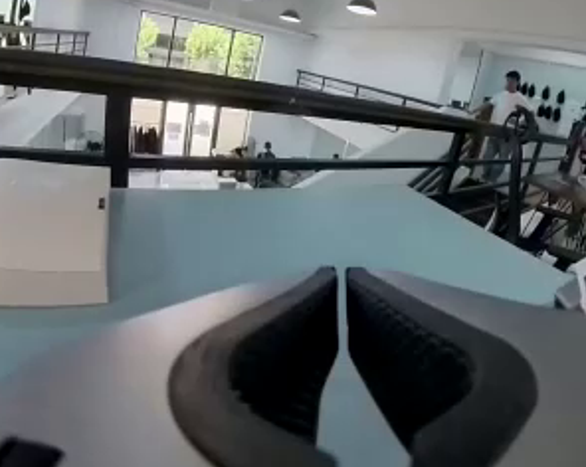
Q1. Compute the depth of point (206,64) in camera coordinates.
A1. around 529.1 cm

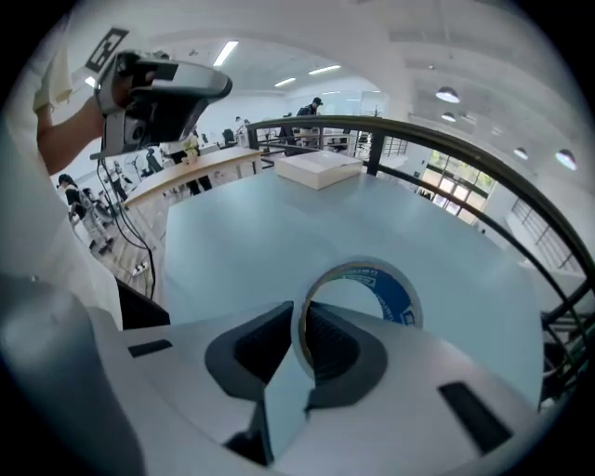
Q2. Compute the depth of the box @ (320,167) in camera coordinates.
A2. around 44.4 cm

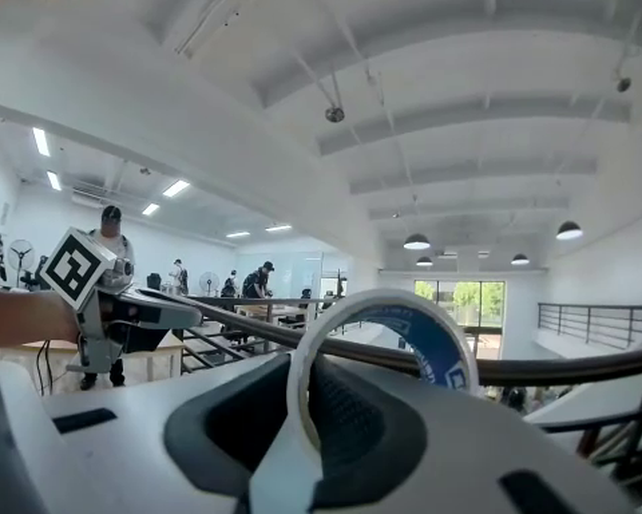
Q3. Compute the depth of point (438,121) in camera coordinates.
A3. around 251.0 cm

